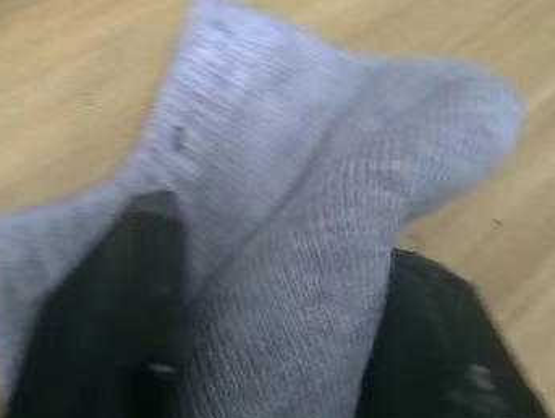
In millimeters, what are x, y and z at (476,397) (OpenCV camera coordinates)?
(20, 19, 68)

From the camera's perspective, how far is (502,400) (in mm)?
68

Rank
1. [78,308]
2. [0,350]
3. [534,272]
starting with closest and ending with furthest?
[78,308] < [0,350] < [534,272]

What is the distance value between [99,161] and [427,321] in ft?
0.236

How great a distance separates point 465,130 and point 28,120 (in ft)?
0.264

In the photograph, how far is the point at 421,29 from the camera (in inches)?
6.37

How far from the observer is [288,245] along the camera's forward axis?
0.082m

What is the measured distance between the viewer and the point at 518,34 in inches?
6.62

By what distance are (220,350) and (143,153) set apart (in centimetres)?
4.6

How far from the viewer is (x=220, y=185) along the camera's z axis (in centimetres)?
10.8

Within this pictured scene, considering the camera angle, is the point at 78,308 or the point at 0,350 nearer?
the point at 78,308

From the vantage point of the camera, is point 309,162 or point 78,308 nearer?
point 78,308

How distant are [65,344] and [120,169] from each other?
5.4cm

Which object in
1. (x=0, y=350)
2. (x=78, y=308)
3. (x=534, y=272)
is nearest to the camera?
(x=78, y=308)

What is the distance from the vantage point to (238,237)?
0.331 feet

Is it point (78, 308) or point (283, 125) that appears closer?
point (78, 308)

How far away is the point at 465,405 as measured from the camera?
6.8 centimetres

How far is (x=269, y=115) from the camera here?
0.382ft

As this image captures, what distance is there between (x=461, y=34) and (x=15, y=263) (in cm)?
12.1

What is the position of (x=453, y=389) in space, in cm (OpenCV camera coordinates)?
(1.8, 1.9, 6.9)

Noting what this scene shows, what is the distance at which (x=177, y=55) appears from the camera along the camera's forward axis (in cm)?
12.5

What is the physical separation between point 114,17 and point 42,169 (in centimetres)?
4.2

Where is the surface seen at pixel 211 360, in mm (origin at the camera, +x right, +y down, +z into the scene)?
(-8, 18, 76)
